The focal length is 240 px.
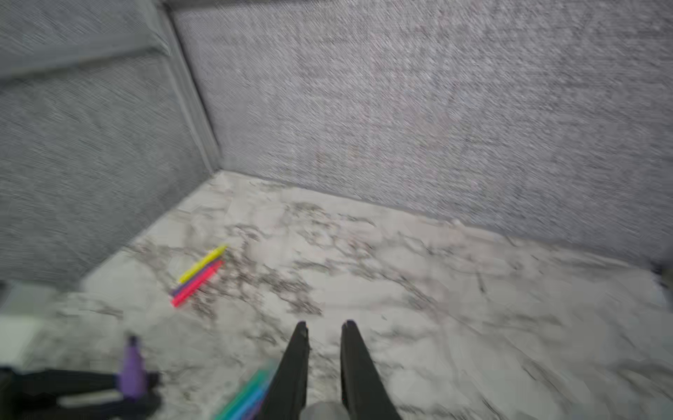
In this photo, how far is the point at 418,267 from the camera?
49.4cm

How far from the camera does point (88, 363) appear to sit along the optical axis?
40.4 centimetres

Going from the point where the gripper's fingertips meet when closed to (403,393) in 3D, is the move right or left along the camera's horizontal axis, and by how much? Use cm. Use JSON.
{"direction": "right", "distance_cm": 11.0}

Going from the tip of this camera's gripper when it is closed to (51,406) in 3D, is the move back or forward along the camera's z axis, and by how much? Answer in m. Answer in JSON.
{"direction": "forward", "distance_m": 0.069}

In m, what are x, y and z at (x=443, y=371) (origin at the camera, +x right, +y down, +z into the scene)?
(0.178, 0.239, 0.359)

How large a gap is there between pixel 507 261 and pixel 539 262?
61 millimetres

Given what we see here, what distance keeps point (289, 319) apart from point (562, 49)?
0.63 m

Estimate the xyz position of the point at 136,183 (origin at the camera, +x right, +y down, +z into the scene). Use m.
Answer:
(-0.542, -0.054, 0.665)

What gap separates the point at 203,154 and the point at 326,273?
633 mm

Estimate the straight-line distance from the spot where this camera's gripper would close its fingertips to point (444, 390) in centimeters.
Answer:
36.2

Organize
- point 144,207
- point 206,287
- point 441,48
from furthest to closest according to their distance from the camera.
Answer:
point 144,207 → point 206,287 → point 441,48

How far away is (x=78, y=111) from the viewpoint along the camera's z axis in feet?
1.74

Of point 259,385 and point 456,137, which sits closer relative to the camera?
point 259,385

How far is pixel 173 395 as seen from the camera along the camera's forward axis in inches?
14.22

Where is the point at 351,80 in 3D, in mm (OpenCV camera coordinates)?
(56, -269, 547)

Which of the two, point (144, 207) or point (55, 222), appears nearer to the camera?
point (55, 222)

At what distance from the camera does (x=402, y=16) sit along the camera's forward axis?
0.44 metres

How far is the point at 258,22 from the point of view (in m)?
0.56

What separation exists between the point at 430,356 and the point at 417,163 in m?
0.39

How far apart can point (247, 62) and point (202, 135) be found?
1.007 feet

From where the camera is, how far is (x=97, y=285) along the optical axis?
1.696 feet

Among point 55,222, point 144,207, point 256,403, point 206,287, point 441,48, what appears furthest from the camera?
point 144,207

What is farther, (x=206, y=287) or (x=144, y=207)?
(x=144, y=207)

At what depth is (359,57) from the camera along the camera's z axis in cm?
51.3

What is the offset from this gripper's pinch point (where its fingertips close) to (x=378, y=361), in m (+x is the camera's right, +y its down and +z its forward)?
(0.079, 0.184, 0.279)

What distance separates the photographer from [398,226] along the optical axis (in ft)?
1.90

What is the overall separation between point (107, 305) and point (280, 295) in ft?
1.17
